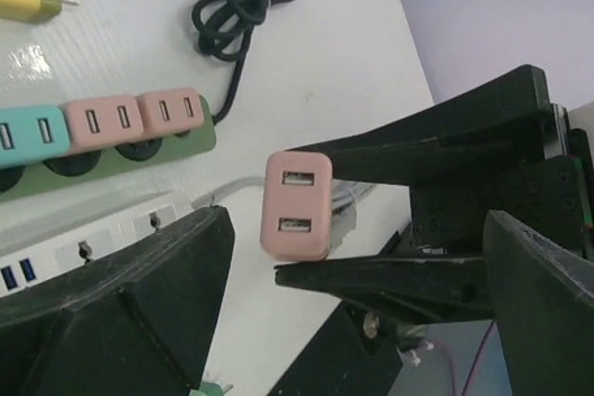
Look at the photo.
Is nudging the long green power strip @ (41, 180) to the left in the camera frame the way to close the gap between it and the gripper? no
If you stood where the camera is, facing the same way, which way, right or left, would you turn your head to look straight at the white power strip @ (48, 249)? left
Would moving the gripper left in the camera's view bring it closer to the long green power strip @ (41, 180)? yes
